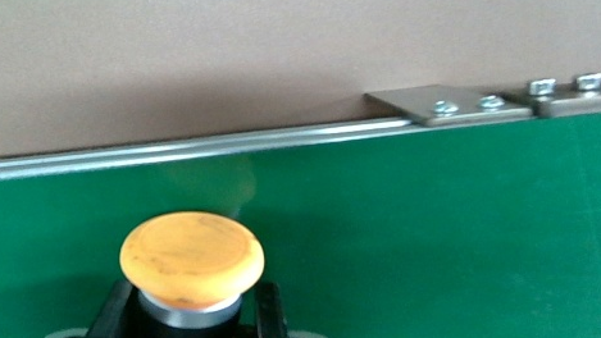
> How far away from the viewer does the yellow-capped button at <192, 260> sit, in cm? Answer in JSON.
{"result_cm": 13}
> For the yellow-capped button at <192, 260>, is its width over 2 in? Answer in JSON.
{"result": false}
